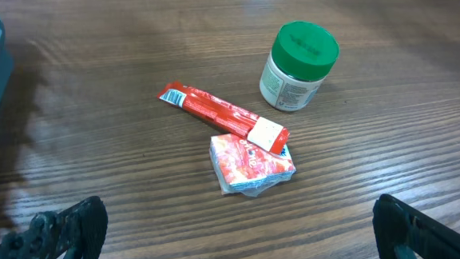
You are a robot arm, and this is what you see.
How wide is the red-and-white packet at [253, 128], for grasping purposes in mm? Approximately 25 mm
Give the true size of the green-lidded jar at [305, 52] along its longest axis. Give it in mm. Approximately 100 mm
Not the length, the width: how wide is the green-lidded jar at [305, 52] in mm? Approximately 60 mm
